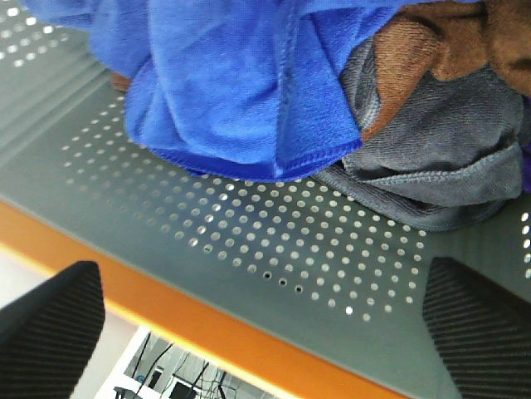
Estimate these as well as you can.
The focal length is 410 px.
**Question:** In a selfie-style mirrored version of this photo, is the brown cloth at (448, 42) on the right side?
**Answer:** No.

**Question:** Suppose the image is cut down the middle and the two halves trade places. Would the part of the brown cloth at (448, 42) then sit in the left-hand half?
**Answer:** Yes.

